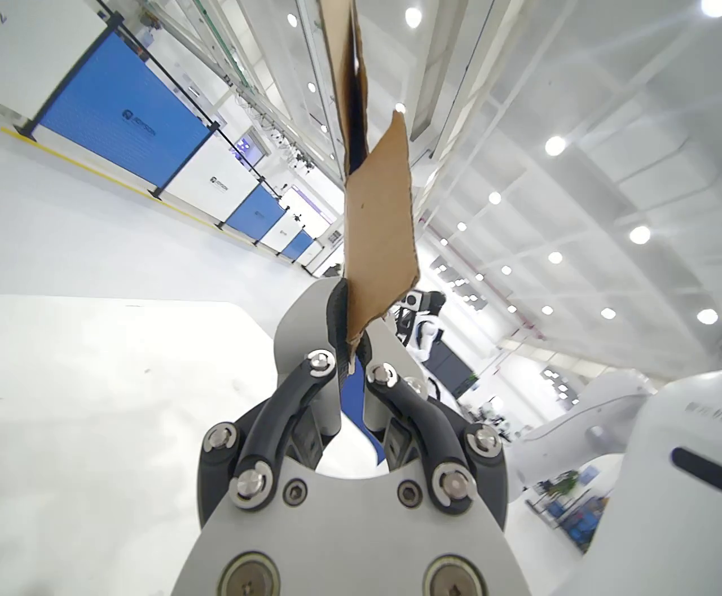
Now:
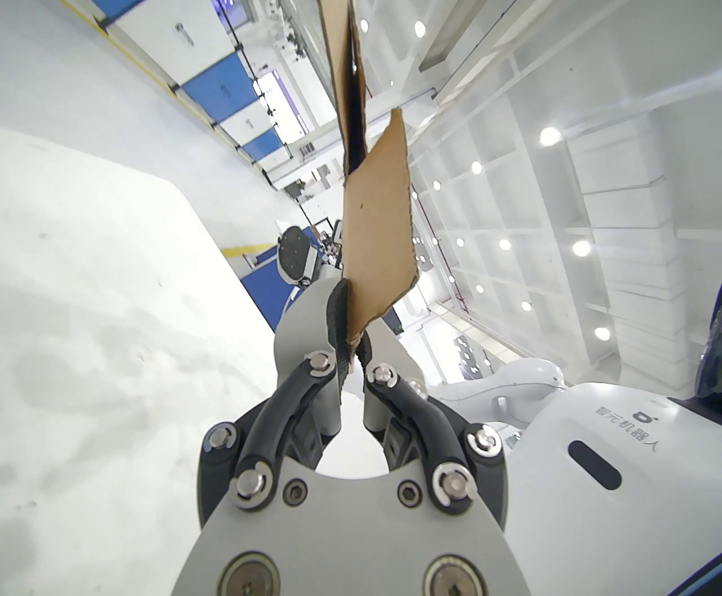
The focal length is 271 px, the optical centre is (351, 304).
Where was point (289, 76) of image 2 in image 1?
[306, 185]
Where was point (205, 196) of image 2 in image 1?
[259, 301]
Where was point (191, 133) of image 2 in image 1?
[238, 255]
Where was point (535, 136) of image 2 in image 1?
[540, 151]
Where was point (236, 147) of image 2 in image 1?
[276, 254]
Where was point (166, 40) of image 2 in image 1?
[206, 192]
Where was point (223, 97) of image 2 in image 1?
[258, 220]
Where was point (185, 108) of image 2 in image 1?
[231, 237]
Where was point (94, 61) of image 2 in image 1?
[157, 223]
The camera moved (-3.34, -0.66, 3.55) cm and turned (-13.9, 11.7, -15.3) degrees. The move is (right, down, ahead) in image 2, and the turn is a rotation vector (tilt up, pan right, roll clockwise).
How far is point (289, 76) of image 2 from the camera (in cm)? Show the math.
Match in image 1: (306, 185)
Lens distortion: too large to triangulate
Estimated depth ~ 551.1 cm
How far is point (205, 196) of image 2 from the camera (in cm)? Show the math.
Match in image 1: (259, 301)
Lens distortion: small
With the camera's turn undone = (259, 301) rotated by (13.9, -11.7, 15.3) degrees = (200, 194)
Shift in x = 200 - 205 = -5 px, too small to triangulate
Estimated depth ~ 279.5 cm
